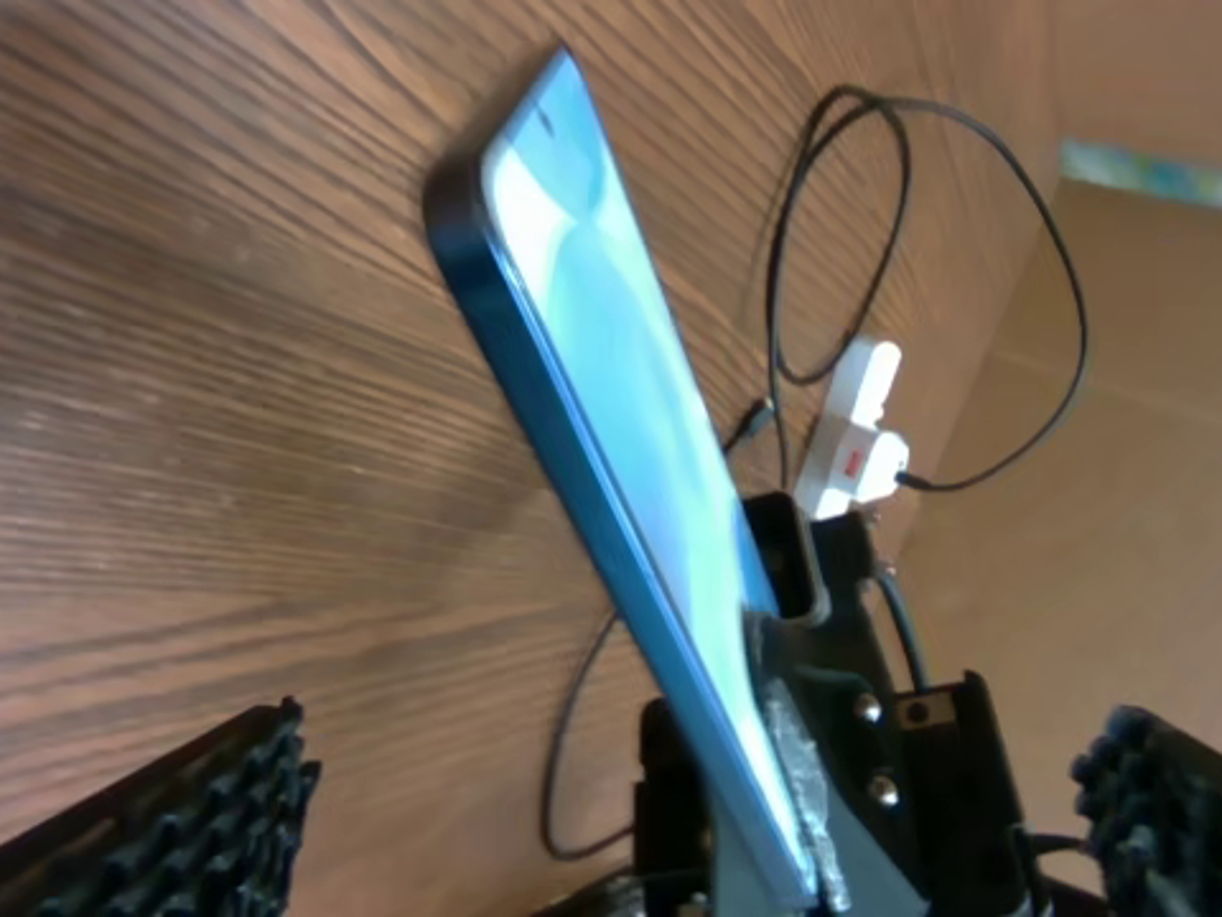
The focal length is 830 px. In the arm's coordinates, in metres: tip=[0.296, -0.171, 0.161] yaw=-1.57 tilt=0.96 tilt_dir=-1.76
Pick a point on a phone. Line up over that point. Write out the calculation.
Phone: pixel (530, 217)
Where the gripper would land: (19, 338)
Gap right in the image: about 0.019 m
Gap up in the image: about 0.051 m
Image right, in the arm's axes = (cos(yaw), sin(yaw)) = (cos(-1.57), sin(-1.57)) = (0.001, -1.000)
Image up, in the arm's axes = (-sin(yaw), cos(yaw)) = (1.000, 0.001)
Move = gap right * image right + gap up * image up = 0.019 * (0.001, -1.000) + 0.051 * (1.000, 0.001) = (0.051, -0.019) m
Goal = tip + move = (0.296, -0.171) + (0.051, -0.019) = (0.347, -0.190) m
Distance to move = sqrt(0.051^2 + (-0.019)^2) = 0.054 m
Lined up before moving (within 0.02 m)? 0.054 >= 0.02, so no
